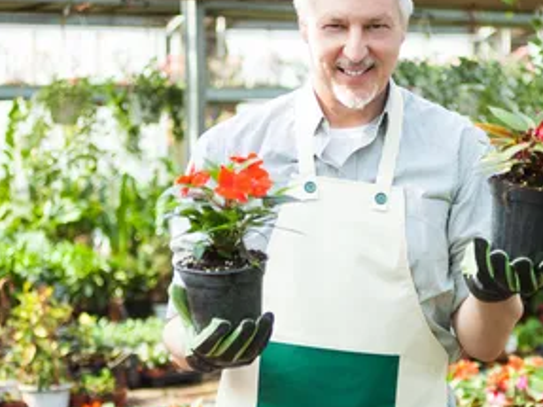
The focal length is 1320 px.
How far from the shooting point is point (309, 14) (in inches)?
79.8

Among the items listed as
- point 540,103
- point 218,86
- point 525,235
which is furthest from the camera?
point 218,86

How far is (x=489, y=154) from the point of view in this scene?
2.01 meters

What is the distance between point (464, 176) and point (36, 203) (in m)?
6.24

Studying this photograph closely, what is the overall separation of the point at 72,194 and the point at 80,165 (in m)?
0.20

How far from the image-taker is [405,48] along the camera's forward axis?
28.7 feet

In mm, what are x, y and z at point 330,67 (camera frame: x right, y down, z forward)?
(90, -209, 2025)

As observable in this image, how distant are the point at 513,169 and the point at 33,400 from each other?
4.12 metres

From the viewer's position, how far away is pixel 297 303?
6.81 feet

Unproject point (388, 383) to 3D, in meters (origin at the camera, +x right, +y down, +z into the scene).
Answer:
(0.18, 0.28, 2.05)

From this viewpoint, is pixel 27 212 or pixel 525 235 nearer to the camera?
pixel 525 235

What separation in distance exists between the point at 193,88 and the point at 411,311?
188 inches

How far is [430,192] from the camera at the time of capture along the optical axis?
2.12 metres

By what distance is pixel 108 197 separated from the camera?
8155mm

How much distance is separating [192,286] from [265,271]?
195 millimetres

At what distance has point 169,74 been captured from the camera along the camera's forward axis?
8265 millimetres

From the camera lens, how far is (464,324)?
6.76ft

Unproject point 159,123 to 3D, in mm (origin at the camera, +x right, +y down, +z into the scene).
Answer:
(-697, -496, 8257)

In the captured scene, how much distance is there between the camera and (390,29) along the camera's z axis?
6.58 feet

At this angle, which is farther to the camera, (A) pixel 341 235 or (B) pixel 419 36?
(B) pixel 419 36

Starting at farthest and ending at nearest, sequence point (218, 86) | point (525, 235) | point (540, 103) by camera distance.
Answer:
point (218, 86) > point (540, 103) > point (525, 235)

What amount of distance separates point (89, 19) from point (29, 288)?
217cm

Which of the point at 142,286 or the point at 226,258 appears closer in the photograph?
the point at 226,258
